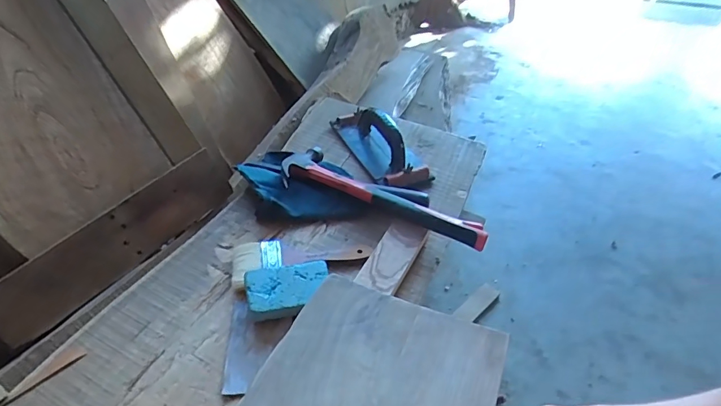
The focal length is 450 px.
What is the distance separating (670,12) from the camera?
1996 millimetres

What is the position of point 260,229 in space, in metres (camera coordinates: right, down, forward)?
(-0.145, 0.038, 0.652)

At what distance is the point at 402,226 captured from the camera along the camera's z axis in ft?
2.12

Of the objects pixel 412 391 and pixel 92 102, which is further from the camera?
pixel 92 102

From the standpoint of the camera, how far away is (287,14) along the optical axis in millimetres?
1055

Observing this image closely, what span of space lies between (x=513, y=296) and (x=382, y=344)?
63.6 cm

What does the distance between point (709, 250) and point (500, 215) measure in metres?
0.47

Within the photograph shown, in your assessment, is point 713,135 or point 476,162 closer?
point 476,162

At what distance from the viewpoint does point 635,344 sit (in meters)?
0.88

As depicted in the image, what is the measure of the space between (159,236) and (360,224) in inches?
11.72

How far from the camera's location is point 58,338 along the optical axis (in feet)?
1.75

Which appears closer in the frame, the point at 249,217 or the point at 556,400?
the point at 249,217

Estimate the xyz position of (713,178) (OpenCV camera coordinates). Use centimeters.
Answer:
(100.3, -7.0, 127.6)

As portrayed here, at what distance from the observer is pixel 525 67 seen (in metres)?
1.85

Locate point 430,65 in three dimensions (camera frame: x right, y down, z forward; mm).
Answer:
(212, -415, 1360)

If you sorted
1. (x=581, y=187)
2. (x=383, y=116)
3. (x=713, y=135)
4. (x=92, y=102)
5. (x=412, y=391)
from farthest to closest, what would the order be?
(x=713, y=135) → (x=581, y=187) → (x=383, y=116) → (x=92, y=102) → (x=412, y=391)

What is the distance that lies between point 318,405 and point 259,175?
1.341ft

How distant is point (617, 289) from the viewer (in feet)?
3.26

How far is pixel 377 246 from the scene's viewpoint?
0.61 meters

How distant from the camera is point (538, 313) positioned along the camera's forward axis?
0.94 metres

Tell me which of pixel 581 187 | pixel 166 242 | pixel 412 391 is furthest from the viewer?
pixel 581 187

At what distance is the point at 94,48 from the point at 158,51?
0.538ft

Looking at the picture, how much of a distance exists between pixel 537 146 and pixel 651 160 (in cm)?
32.8
